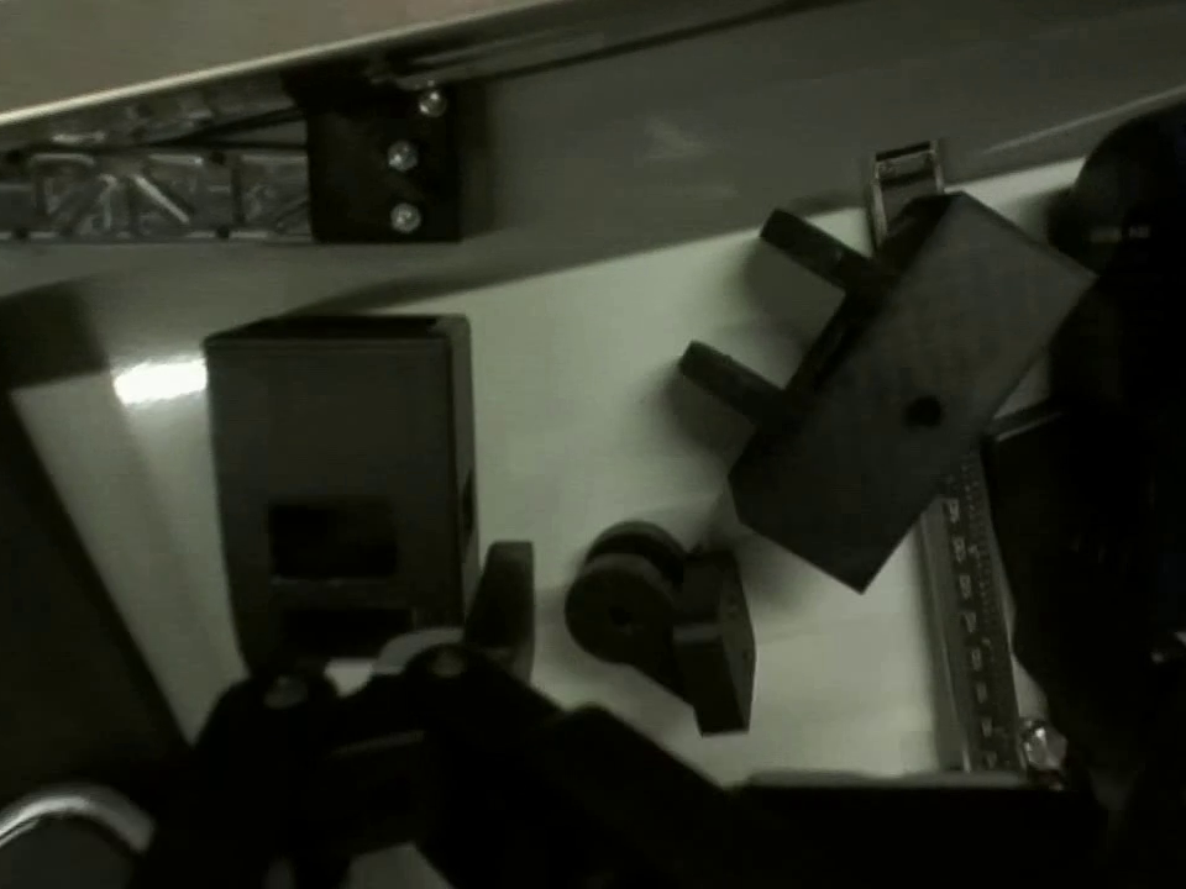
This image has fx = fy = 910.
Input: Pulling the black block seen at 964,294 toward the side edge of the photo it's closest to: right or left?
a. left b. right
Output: b
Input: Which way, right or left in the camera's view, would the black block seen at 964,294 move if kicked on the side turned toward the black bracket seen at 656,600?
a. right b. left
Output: a
